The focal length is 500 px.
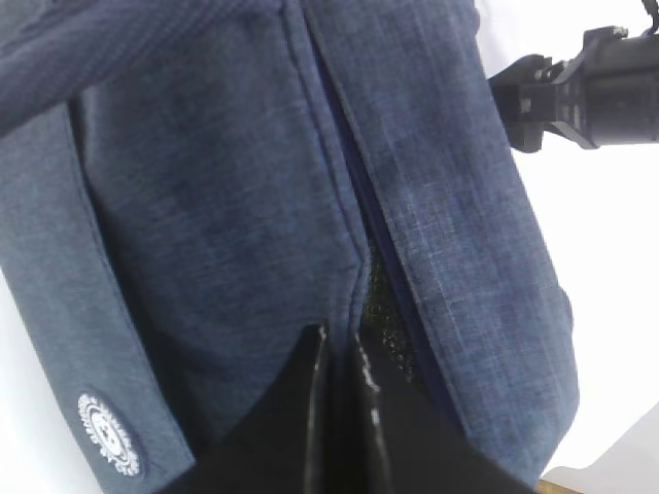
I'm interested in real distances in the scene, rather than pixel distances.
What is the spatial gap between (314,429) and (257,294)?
1.70 inches

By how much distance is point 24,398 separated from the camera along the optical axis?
7.80 inches

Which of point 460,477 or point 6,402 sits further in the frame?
point 6,402

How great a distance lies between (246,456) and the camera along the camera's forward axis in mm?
73

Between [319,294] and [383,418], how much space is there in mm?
33

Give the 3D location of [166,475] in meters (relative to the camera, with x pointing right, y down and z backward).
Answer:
(-0.049, 0.074, -0.153)

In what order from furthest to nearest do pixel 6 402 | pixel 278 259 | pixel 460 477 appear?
pixel 6 402 → pixel 278 259 → pixel 460 477

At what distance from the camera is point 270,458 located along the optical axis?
0.073 m

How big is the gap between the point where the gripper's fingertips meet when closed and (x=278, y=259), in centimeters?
2.9

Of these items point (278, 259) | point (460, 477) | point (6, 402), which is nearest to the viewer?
point (460, 477)

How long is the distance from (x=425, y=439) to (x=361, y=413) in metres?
0.017

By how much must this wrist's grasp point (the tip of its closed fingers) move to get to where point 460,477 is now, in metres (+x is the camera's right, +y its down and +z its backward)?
(0.015, 0.001, 0.052)

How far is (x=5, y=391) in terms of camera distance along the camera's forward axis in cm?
19.5

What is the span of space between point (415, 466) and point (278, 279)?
0.056 m

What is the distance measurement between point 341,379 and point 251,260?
0.034 meters

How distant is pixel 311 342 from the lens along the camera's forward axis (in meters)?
0.109

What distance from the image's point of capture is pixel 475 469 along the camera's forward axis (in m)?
0.070

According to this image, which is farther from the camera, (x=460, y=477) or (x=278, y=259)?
(x=278, y=259)

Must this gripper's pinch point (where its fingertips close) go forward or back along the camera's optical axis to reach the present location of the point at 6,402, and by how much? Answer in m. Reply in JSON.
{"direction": "forward", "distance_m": 0.075}

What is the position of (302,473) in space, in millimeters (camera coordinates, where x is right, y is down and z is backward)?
(-4, 33, -69)

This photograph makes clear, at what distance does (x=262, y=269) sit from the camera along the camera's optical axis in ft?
0.385

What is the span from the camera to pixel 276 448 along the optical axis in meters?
0.076

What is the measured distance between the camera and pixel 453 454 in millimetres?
74

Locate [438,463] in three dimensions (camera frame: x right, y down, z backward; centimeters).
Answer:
(1.5, 3.3, -7.2)
